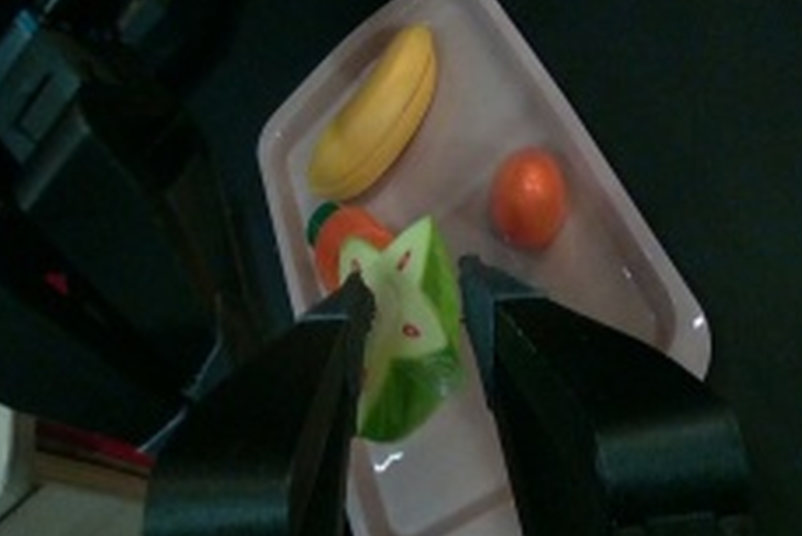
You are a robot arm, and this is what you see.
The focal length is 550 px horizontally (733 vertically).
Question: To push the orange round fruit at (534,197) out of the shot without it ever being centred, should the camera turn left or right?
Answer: Left

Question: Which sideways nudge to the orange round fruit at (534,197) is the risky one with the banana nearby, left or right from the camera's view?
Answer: Left

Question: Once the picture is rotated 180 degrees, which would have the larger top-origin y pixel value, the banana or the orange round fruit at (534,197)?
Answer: The banana

